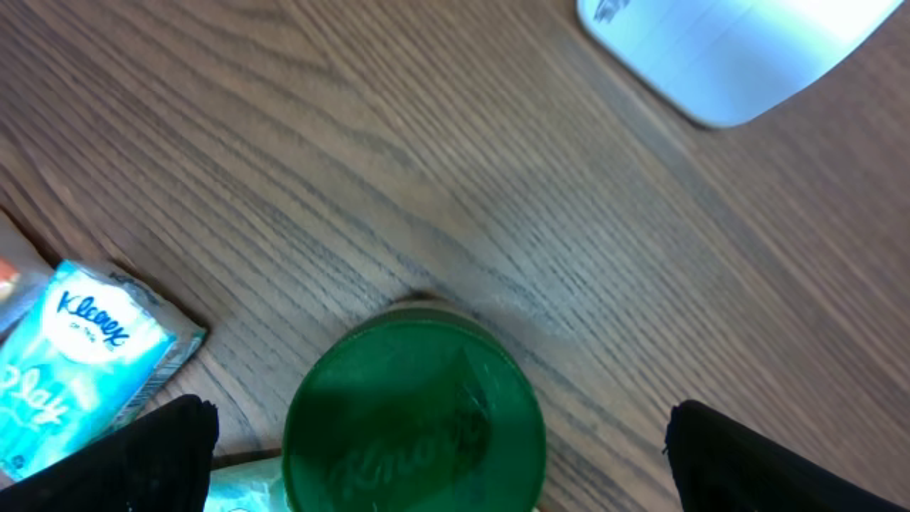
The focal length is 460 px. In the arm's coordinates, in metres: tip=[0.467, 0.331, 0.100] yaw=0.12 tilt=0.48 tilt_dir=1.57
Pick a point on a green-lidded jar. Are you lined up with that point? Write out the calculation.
Green-lidded jar: pixel (415, 434)
Where the gripper would land: (445, 399)
Offset right in the image ≈ -0.007 m
Offset up in the image ≈ -0.009 m
Image right, in the arm's axes = (cos(yaw), sin(yaw)) = (cos(0.12), sin(0.12)) = (0.993, 0.120)
Image up, in the arm's axes = (-sin(yaw), cos(yaw)) = (-0.120, 0.993)
Move = offset right × image right + offset up × image up = -0.007 × (0.993, 0.120) + (-0.009) × (-0.120, 0.993) = (-0.006, -0.010) m
Goal = tip + move = (0.467, 0.331) + (-0.006, -0.010) = (0.461, 0.321) m
Distance to move = √((-0.006)² + (-0.010)²) = 0.012 m
Lined up (within 0.02 m)? 0.012 < 0.02, so yes
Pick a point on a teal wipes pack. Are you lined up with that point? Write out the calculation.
Teal wipes pack: pixel (103, 340)
Where the gripper would land: (445, 399)
Offset right in the image ≈ -0.121 m
Offset up in the image ≈ 0.007 m
Image right, in the arm's axes = (cos(yaw), sin(yaw)) = (cos(0.12), sin(0.12)) = (0.993, 0.120)
Image up, in the arm's axes = (-sin(yaw), cos(yaw)) = (-0.120, 0.993)
Move = offset right × image right + offset up × image up = -0.121 × (0.993, 0.120) + 0.007 × (-0.120, 0.993) = (-0.121, -0.008) m
Goal = tip + move = (0.467, 0.331) + (-0.121, -0.008) = (0.346, 0.323) m
Distance to move = √((-0.121)² + (-0.008)²) = 0.121 m
Lined up (within 0.02 m)? 0.121 ≥ 0.02, so no
